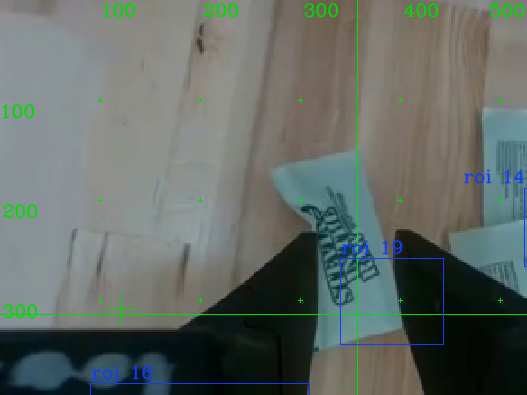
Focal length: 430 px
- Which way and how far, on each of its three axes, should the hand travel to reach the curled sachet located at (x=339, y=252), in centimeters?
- left 0.5 cm, down 1.2 cm and forward 2.1 cm
